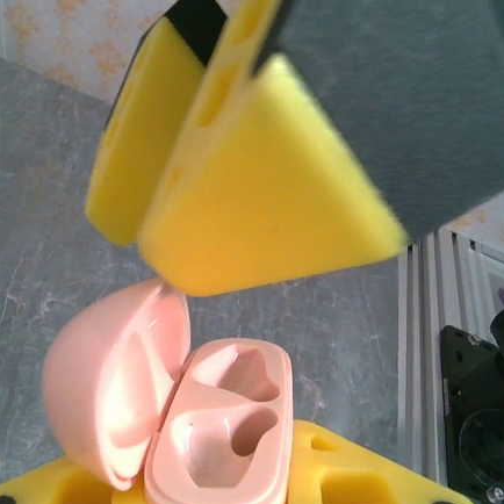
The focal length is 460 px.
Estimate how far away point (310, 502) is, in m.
0.06
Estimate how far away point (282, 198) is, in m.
0.07
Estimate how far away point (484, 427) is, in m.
0.42
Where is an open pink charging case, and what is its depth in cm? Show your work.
Pixel: (218, 453)
Edge pixels: (49, 418), (292, 418)
Apparent size = 292 - 49 = 243 px
Actual size: about 3.7 cm
Depth = focal length * actual size / apparent size = 460 * 3.7 / 243 = 7.0 cm
